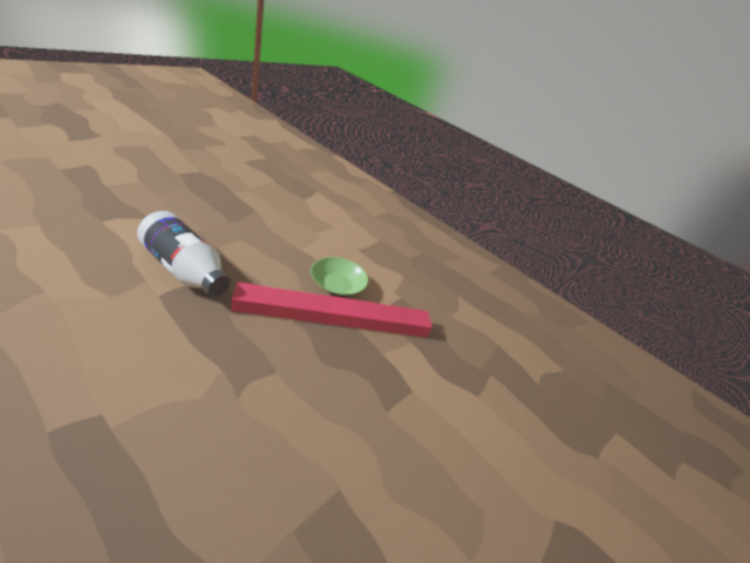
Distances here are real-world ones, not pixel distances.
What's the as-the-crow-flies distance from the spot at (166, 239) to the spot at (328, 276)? 21 cm.
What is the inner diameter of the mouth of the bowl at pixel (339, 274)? 8 cm.
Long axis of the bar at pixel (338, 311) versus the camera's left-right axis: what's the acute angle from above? 4 deg.
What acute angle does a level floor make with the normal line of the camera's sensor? 37 deg.
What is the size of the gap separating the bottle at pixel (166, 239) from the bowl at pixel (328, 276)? 11 cm.
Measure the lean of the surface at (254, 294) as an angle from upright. 90 deg.
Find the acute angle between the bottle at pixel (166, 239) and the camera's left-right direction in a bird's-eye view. 40 deg.
